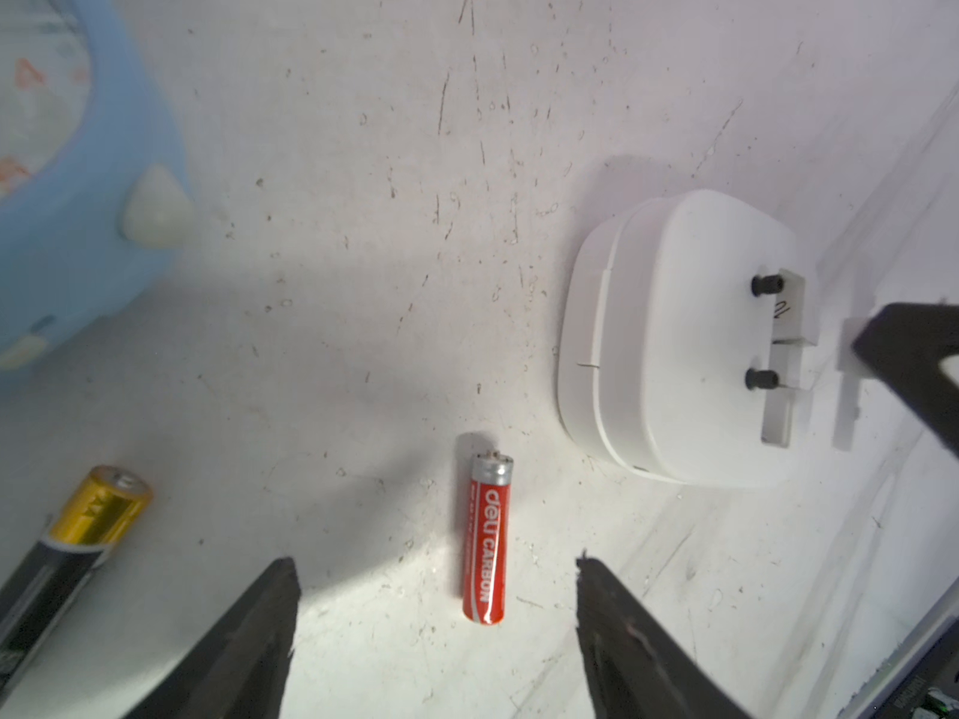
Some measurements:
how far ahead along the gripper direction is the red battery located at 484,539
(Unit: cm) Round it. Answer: 3 centimeters
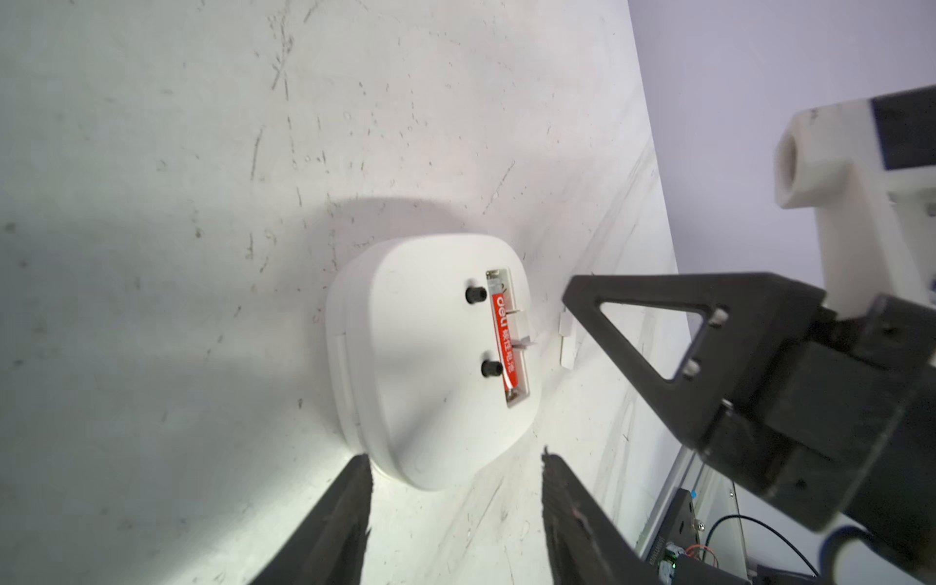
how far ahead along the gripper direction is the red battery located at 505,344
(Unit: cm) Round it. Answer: 6 centimeters
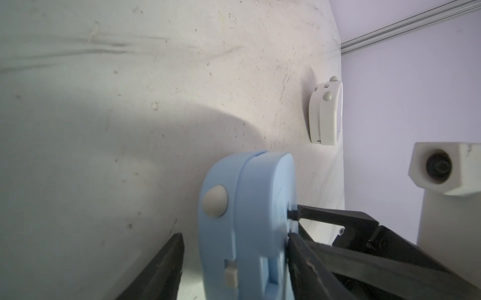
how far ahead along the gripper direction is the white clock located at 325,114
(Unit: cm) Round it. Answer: 19 centimeters
